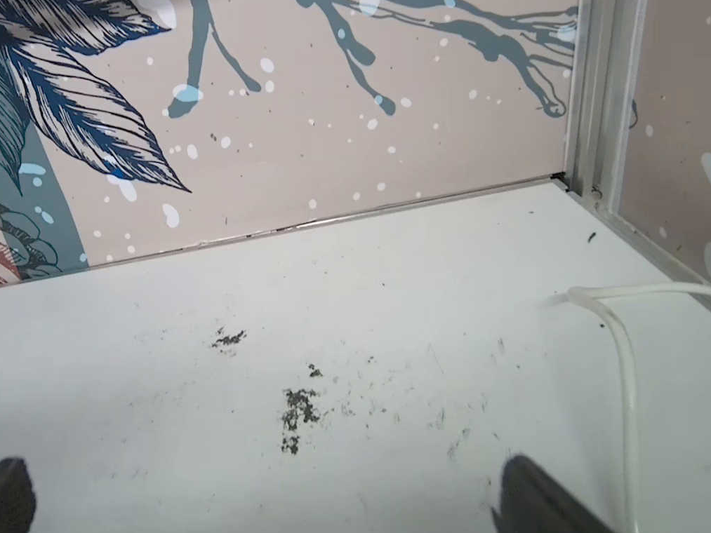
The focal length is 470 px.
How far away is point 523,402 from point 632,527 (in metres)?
0.074

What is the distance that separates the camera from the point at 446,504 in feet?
0.907

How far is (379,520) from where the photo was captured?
27.1 cm

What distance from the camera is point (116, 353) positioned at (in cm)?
37.9

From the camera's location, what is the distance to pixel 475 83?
0.500 meters

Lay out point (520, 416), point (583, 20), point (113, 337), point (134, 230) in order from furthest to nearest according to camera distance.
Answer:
point (134, 230), point (583, 20), point (113, 337), point (520, 416)

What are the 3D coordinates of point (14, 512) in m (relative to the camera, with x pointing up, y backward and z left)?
(-0.043, -0.083, 0.064)

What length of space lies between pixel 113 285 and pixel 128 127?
0.514 feet

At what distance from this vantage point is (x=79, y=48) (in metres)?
0.408

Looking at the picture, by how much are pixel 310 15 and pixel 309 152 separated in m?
0.132

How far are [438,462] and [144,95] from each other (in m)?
0.403

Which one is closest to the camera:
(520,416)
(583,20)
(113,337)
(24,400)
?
(520,416)

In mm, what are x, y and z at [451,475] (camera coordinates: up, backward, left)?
(-105, -289, -49)

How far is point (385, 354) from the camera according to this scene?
1.179 feet

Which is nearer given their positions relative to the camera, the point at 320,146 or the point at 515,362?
the point at 515,362

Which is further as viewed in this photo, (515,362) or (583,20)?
(583,20)

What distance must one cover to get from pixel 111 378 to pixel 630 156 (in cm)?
51.8

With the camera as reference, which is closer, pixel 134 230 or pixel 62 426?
pixel 62 426

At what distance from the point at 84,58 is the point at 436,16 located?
35.1 cm

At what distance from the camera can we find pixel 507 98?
514 mm

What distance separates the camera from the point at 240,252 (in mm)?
480

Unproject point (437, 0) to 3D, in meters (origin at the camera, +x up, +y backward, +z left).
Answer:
(0.239, -0.450, -0.076)

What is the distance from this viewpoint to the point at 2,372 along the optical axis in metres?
0.369
